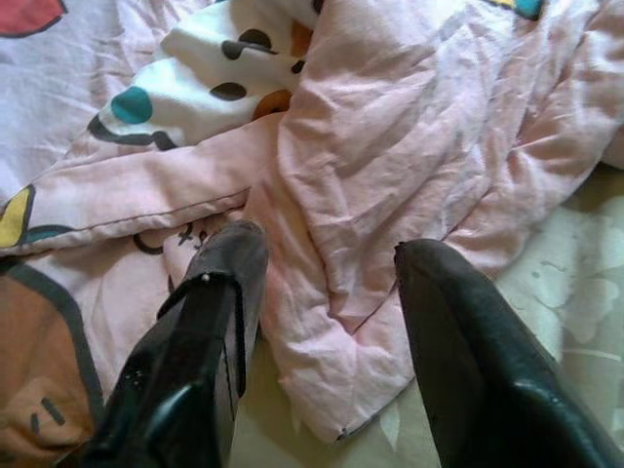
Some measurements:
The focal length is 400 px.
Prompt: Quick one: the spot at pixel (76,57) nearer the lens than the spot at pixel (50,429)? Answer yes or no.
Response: No.

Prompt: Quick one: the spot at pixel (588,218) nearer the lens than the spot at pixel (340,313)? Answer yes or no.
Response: No.

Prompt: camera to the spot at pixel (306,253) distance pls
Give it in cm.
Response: 19.9

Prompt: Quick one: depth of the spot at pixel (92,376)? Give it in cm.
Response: 22.2

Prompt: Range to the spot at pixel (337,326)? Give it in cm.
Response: 22.2

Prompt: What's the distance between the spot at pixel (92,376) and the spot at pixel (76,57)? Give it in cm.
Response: 23.9

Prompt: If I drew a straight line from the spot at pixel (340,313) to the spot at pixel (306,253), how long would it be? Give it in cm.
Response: 4.6

